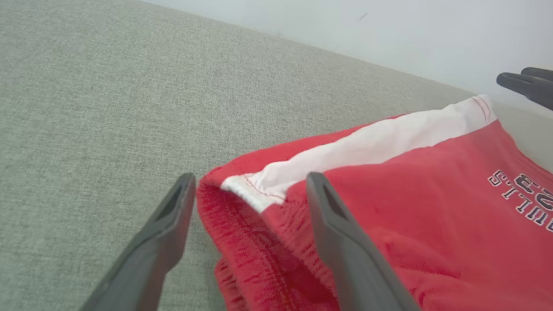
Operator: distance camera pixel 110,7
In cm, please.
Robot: It's 23.0 centimeters away.
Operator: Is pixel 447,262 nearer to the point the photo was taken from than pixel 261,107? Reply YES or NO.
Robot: YES.
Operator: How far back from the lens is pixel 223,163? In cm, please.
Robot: That's 16.2 centimeters.
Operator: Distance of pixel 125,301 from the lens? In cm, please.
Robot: I'd say 5.6 centimeters.
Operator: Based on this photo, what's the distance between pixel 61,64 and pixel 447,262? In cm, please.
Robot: roughly 26.3 centimeters
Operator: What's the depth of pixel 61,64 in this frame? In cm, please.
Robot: It's roughly 16.7 centimeters from the lens.
